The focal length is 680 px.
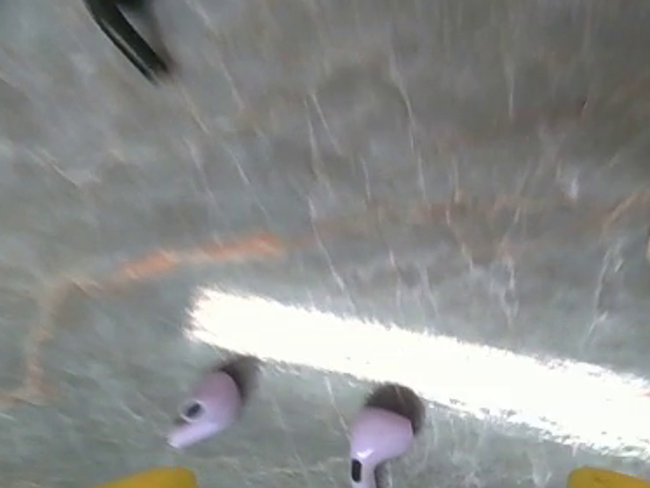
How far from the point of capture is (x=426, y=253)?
0.543 ft

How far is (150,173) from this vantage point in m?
0.19

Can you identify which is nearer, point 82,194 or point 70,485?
point 82,194

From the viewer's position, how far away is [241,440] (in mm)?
201

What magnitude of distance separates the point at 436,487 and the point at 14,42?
0.17m

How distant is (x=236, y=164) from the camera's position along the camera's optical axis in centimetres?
17.8

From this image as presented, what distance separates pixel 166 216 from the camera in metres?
0.19

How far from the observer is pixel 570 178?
0.15 metres

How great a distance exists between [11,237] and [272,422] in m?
0.10

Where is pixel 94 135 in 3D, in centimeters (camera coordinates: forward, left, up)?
(19.2, 6.3, 3.0)

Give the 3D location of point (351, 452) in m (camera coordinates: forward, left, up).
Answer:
(0.188, -0.007, -0.057)

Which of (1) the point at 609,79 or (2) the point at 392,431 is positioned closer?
(1) the point at 609,79

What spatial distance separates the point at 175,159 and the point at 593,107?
4.18 inches

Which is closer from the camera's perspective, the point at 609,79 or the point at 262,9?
the point at 609,79

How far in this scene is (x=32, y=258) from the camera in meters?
0.21

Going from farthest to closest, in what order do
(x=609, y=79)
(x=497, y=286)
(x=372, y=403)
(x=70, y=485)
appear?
(x=70, y=485) > (x=372, y=403) > (x=497, y=286) > (x=609, y=79)

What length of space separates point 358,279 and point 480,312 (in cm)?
3.2

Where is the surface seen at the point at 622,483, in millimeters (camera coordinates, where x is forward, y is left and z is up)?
(81, -37, -29)

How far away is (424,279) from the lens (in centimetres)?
16.7

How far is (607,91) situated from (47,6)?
0.14 m

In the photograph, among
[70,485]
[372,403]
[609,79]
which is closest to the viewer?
[609,79]

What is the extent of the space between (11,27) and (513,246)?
14.7 centimetres

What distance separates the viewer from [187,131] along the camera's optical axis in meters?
0.18
